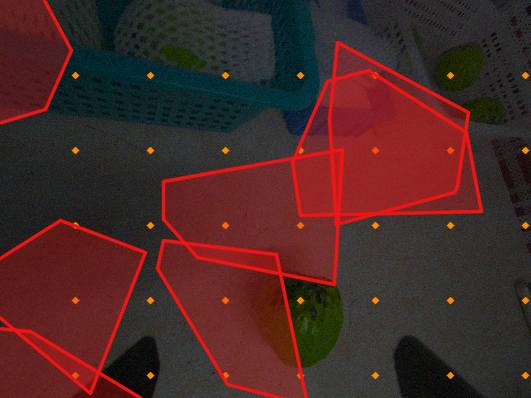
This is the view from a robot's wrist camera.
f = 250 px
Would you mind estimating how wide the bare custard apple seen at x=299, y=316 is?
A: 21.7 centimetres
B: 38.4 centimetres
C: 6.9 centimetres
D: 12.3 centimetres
C
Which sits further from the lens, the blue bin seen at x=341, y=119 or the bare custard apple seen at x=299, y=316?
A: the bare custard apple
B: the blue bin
B
